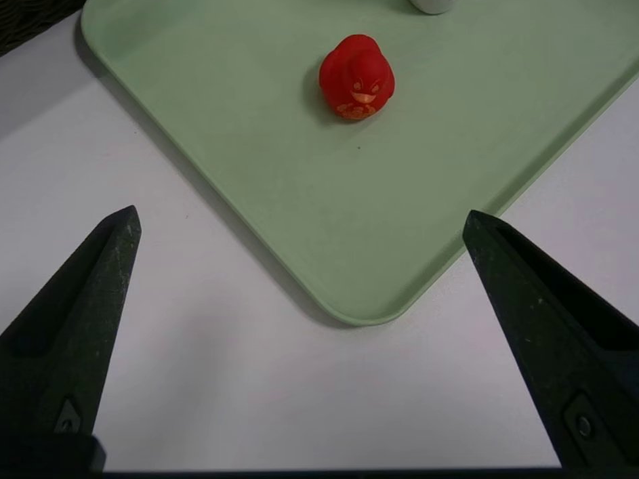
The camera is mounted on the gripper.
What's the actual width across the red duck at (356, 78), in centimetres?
4.2 cm
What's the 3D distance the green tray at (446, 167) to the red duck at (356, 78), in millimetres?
83 mm
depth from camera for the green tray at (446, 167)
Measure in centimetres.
27.4 cm
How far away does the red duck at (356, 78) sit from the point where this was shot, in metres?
0.245 m
